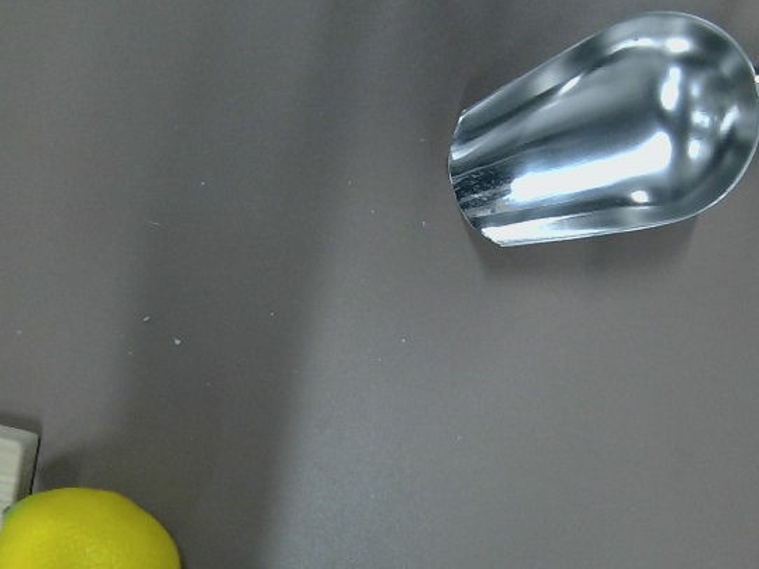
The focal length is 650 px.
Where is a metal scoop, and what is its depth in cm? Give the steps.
Pixel: (609, 126)
Edge pixels: (643, 15), (708, 208)
Size in the image = √((708 - 643)² + (208 - 15)²) = 204 px
Actual size ≈ 9.5 cm
Depth = focal length · actual size / size in the image = 650 · 9.5 / 204 = 30.3 cm
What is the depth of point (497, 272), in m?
0.345
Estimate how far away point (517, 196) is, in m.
0.328
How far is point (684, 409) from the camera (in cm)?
35.9
